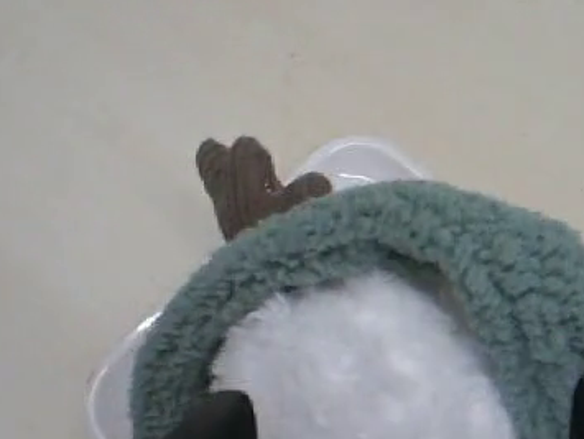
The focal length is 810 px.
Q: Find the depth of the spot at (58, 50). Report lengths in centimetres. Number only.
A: 46
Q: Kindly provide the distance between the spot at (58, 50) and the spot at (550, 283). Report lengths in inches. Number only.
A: 14
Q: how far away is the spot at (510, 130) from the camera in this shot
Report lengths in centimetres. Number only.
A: 41
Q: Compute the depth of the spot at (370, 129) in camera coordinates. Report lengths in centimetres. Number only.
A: 42
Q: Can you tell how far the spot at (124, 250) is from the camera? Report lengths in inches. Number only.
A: 16
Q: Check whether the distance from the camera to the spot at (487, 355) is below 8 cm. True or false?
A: False
